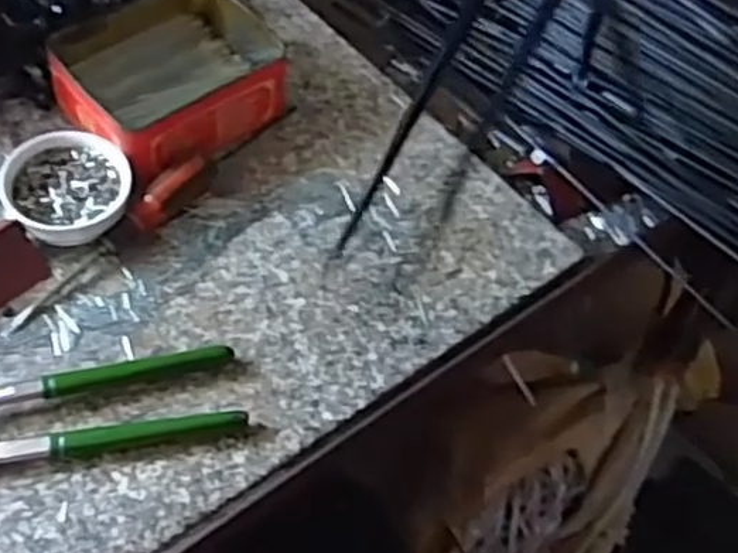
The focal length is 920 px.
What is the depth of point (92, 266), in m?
0.511
